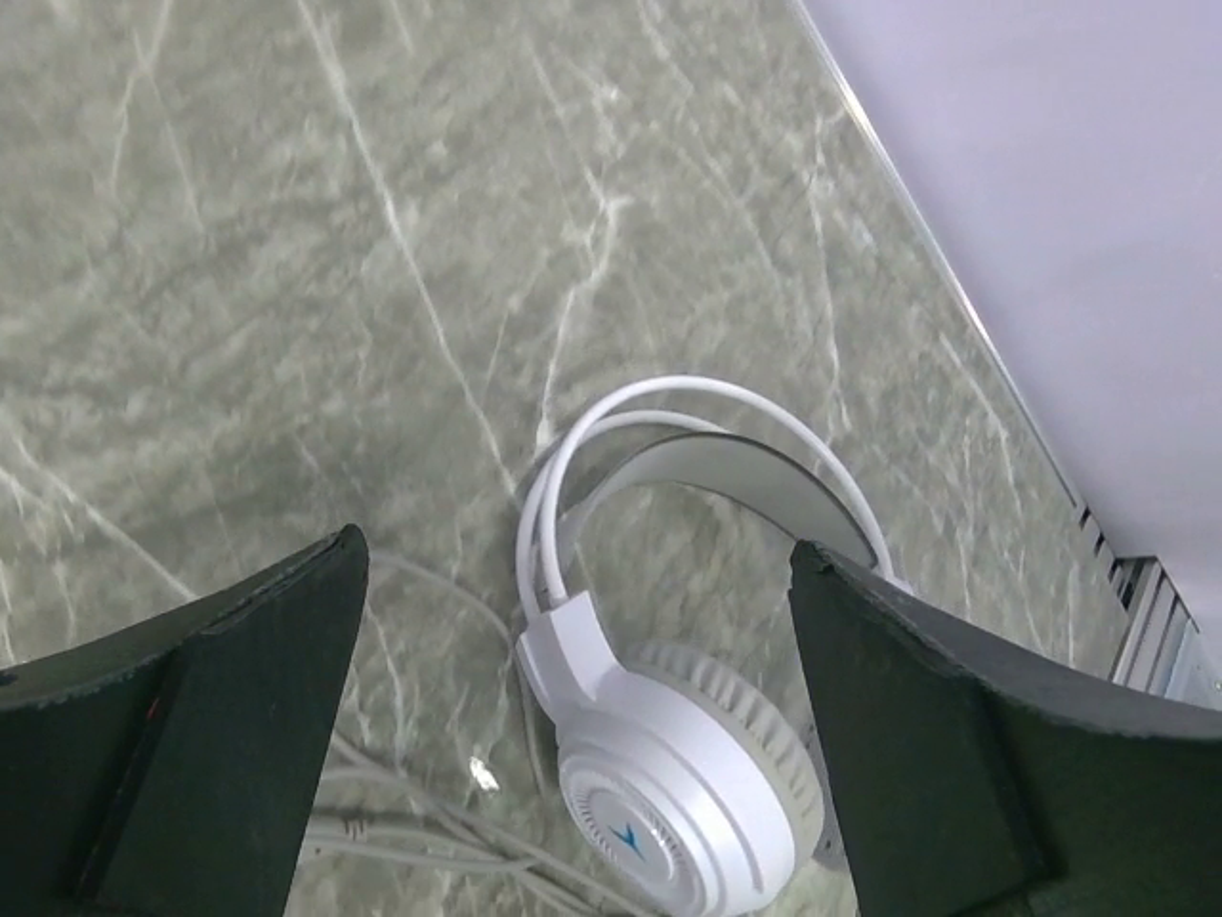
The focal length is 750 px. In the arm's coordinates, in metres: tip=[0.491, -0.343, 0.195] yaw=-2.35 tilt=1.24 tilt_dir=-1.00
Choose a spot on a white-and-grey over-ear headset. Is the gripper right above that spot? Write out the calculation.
White-and-grey over-ear headset: pixel (690, 782)
Spot straight below the gripper: (355, 614)
Error right in the image ≈ 0.089 m
Error up in the image ≈ -0.054 m
Image right, in the arm's axes = (cos(yaw), sin(yaw)) = (cos(-2.35), sin(-2.35)) = (-0.703, -0.711)
Image up, in the arm's axes = (-sin(yaw), cos(yaw)) = (0.711, -0.703)
Move = error right × image right + error up × image up = 0.089 × (-0.703, -0.711) + (-0.054) × (0.711, -0.703) = (-0.101, -0.025) m
New position = tip + move = (0.491, -0.343) + (-0.101, -0.025) = (0.390, -0.368) m
Distance to move = √((-0.101)² + (-0.025)²) = 0.104 m
Lined up (within 0.02 m)? 0.104 ≥ 0.02, so no
